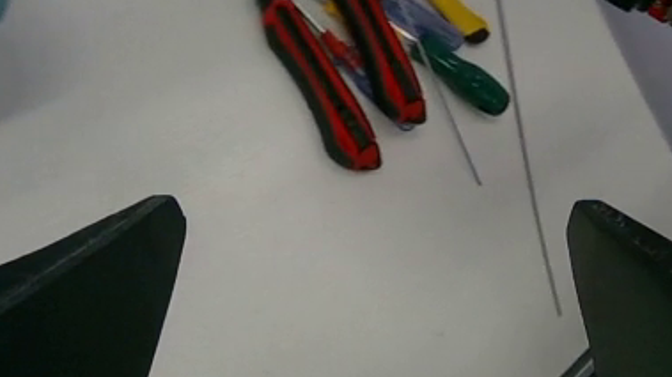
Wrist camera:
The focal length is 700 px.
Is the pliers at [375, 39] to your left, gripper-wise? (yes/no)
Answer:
yes
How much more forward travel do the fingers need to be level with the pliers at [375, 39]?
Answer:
306 millimetres ahead.
